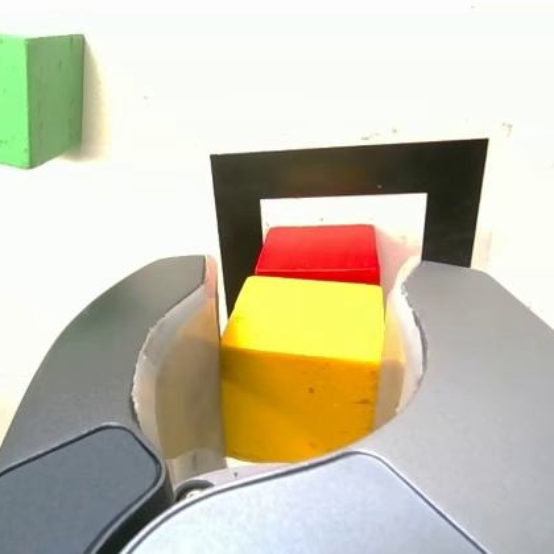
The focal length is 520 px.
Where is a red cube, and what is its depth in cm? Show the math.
Pixel: (321, 252)
Edges: (263, 246), (376, 255)
Apparent size = √((376 - 263)² + (255 - 246)²) = 113 px
Physical size ≈ 3.9 cm
Distance from the camera = focal length · physical size / apparent size = 520 · 3.9 / 113 = 17.9 cm
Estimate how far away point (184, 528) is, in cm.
5.7
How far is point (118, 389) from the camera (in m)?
0.080
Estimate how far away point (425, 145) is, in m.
0.179
